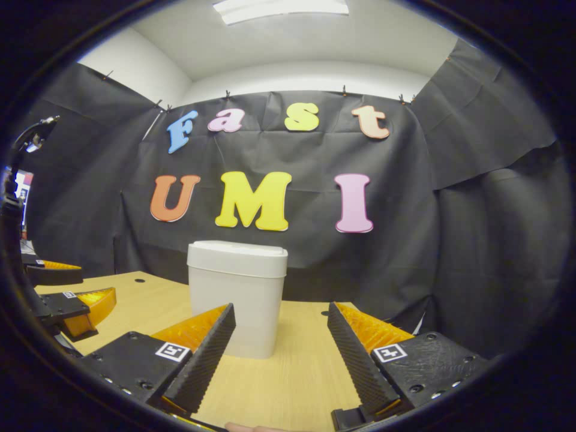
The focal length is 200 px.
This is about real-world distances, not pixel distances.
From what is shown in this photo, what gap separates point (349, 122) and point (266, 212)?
715 millimetres

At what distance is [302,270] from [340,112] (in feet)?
3.23

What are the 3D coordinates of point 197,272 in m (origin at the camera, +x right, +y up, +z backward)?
(-0.172, -0.122, -0.323)

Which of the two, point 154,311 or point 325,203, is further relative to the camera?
point 325,203

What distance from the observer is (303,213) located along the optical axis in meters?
0.86

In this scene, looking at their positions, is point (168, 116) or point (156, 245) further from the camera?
point (168, 116)

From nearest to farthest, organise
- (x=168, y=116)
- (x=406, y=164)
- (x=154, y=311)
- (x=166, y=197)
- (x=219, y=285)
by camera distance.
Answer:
(x=219, y=285) → (x=154, y=311) → (x=406, y=164) → (x=166, y=197) → (x=168, y=116)

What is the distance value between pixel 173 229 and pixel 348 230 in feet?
2.84

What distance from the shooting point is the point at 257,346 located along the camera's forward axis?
0.31 m

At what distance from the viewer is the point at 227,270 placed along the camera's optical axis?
32.2 cm

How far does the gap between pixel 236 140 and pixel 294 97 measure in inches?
19.50

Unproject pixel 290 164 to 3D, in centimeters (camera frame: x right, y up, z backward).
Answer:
(1.1, 28.4, -90.6)

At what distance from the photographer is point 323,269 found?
79.8cm

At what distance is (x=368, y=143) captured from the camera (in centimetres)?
85.8

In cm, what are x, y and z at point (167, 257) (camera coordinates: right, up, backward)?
(-63.7, -24.4, -84.2)

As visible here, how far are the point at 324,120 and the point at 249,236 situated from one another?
0.81 meters

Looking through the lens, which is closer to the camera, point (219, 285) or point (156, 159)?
point (219, 285)

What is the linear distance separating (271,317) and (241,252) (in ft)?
0.52

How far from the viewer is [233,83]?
44.05 inches

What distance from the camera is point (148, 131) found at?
3.269 feet

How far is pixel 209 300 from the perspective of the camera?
31.7cm

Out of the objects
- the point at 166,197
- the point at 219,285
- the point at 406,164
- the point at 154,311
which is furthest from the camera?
the point at 166,197

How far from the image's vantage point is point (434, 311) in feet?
1.98
